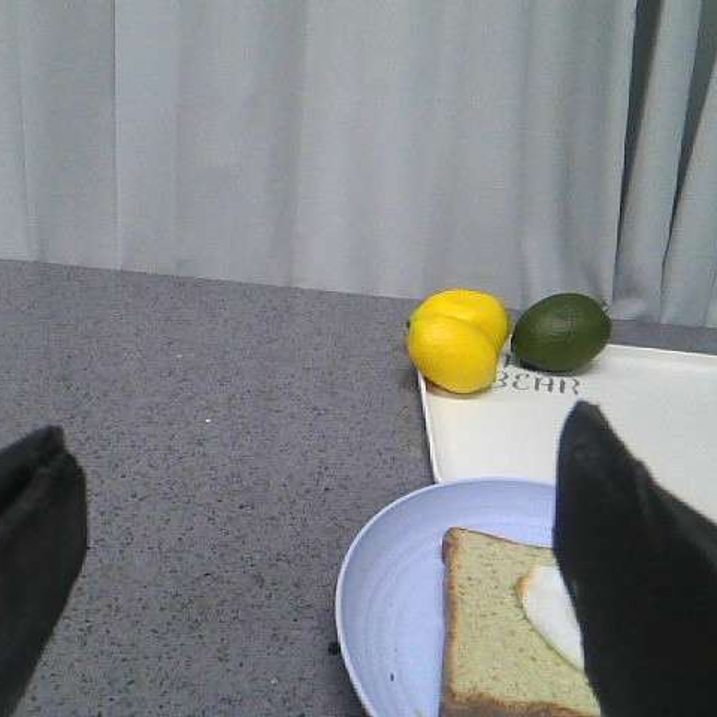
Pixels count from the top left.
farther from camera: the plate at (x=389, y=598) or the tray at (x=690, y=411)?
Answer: The tray, I'd say.
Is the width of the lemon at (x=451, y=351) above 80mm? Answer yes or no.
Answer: No.
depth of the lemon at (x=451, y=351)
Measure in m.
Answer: The lemon at (x=451, y=351) sits about 0.572m away.
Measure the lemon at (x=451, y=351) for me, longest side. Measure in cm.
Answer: 7.7cm.
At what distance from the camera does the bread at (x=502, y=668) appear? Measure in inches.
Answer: I'd estimate 12.9in.
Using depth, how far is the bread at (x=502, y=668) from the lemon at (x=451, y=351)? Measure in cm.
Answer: Best guess: 27.9cm.
